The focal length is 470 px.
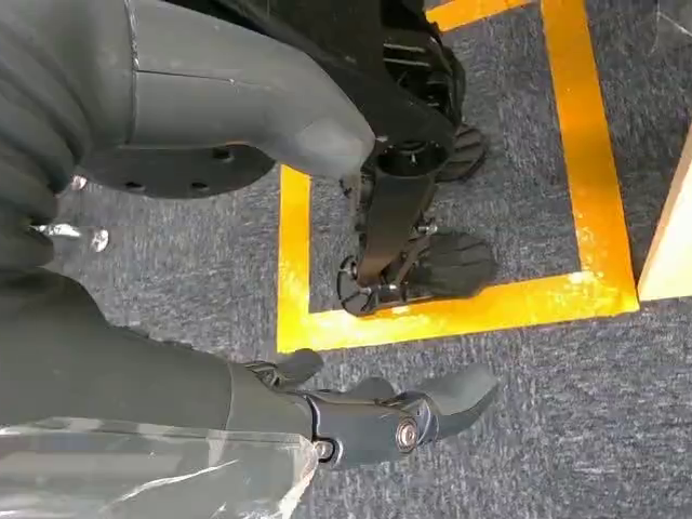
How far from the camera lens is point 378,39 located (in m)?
0.289

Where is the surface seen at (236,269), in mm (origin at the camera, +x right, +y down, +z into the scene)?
(-235, 22, 1028)

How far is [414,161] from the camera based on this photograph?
1.262 ft

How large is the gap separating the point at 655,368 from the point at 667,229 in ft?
1.014

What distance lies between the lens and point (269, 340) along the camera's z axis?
3.063 ft

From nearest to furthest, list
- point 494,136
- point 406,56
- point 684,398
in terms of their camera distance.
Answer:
point 406,56, point 684,398, point 494,136

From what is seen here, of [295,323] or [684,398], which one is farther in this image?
[295,323]

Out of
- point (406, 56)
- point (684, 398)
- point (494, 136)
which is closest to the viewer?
point (406, 56)

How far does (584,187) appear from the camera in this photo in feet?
2.439

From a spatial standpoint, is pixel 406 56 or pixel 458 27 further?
pixel 458 27

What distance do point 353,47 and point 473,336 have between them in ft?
1.910

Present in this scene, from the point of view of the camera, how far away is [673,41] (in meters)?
0.754

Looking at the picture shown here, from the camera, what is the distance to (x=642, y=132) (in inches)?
28.79

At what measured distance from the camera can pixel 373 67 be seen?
27.7 cm

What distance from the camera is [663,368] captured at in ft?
2.033

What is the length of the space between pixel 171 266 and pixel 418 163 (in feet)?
2.852

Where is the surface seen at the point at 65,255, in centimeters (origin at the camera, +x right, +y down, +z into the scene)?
(-75.6, -1.0, 130.3)

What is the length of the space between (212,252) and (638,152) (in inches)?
33.87

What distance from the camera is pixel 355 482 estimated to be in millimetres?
770

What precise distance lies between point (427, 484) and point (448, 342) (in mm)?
224

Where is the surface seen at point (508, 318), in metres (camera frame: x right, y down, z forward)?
(0.262, 0.095, 0.737)

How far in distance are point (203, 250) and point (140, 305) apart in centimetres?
20.6

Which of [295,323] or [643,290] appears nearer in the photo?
[643,290]
